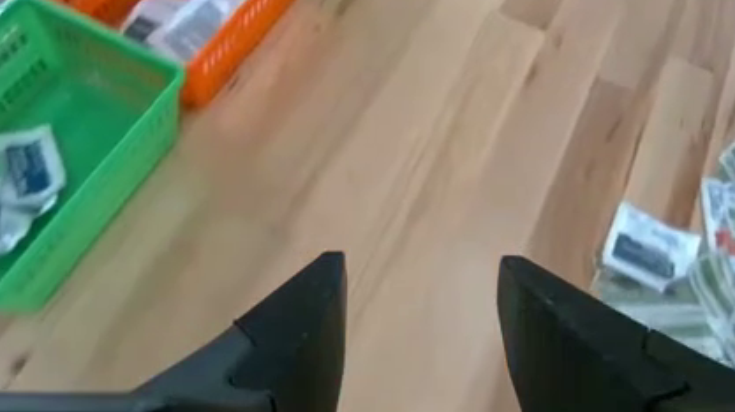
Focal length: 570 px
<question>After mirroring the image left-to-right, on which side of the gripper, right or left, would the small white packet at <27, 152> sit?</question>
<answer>right</answer>
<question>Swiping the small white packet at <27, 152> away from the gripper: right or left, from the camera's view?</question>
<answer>left</answer>
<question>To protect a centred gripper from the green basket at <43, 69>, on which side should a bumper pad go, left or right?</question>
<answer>left</answer>
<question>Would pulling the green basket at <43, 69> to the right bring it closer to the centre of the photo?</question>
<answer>yes</answer>
